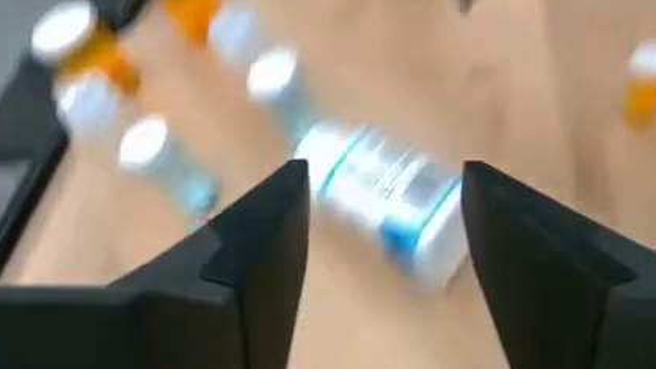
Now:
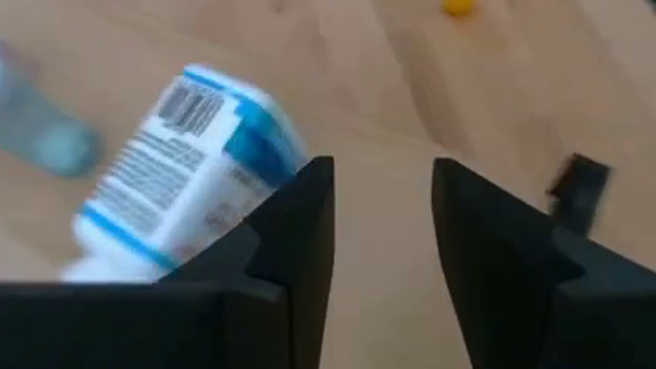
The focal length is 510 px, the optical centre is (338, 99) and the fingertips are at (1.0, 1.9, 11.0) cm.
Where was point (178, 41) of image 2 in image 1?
[390, 86]
